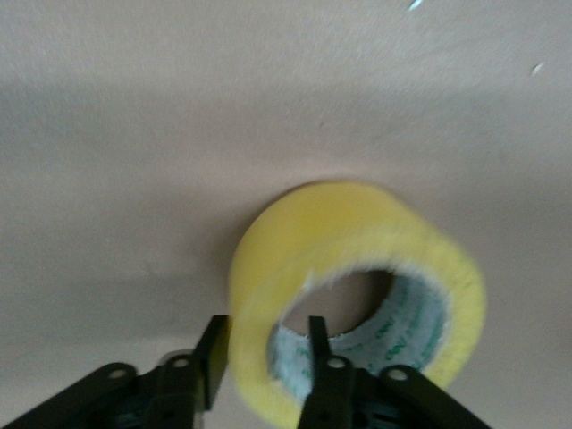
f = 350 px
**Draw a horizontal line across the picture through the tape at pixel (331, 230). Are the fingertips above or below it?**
In the picture, the fingertips are below the tape at pixel (331, 230).

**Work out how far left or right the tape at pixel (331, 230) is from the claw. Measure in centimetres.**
Approximately 2.6 cm to the right.

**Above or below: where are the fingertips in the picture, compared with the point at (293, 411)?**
In the picture, the fingertips are above the point at (293, 411).

